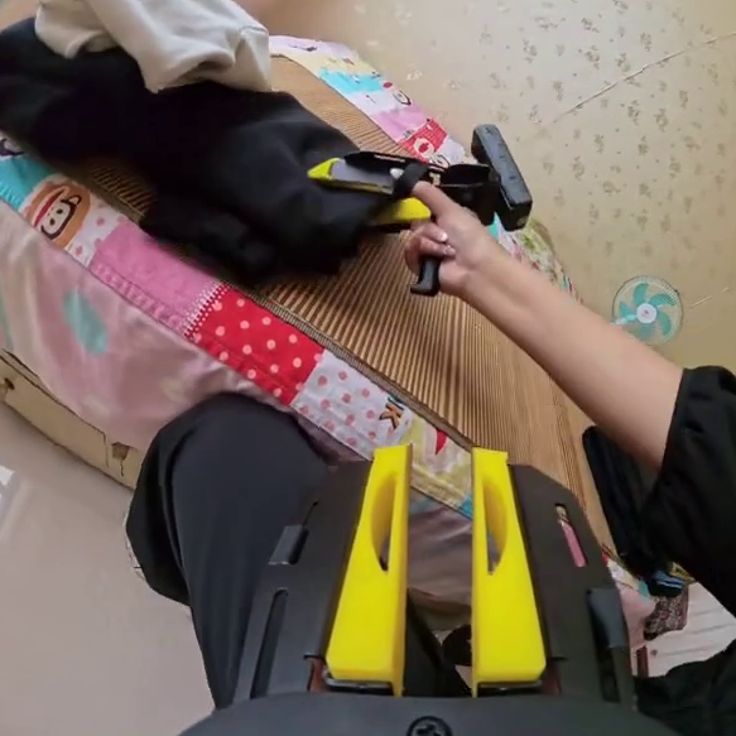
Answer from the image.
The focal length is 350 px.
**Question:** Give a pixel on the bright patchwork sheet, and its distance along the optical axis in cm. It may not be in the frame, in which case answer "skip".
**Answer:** (251, 345), 37.5 cm

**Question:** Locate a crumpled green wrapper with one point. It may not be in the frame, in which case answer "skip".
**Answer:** skip

